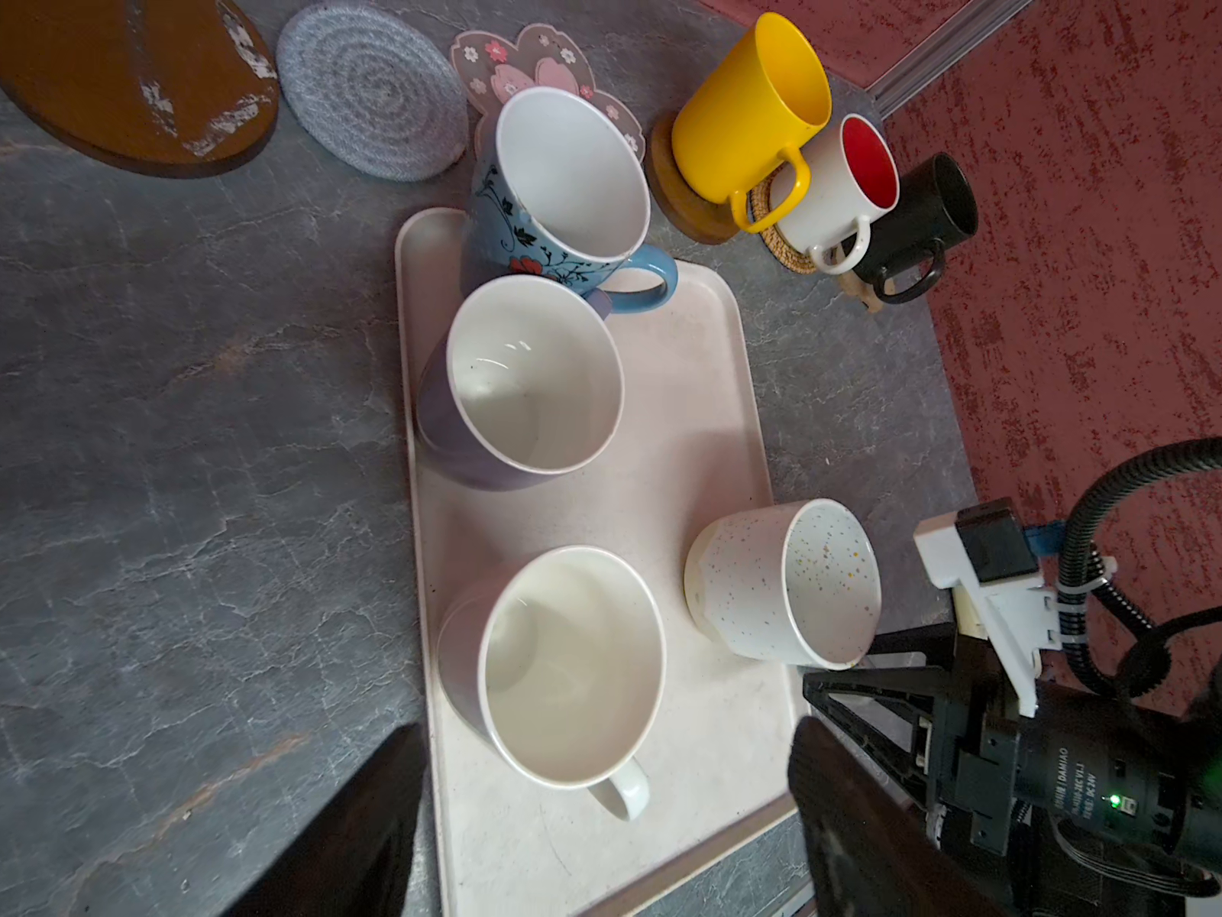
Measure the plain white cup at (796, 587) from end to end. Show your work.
Physical size ~ 12.1 cm
Endpoints: (687, 604), (878, 576)
Size in the image = sqrt((878 - 687)**2 + (604 - 576)**2) = 193 px
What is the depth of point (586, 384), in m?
0.27
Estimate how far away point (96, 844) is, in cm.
19.2
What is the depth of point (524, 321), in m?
0.26
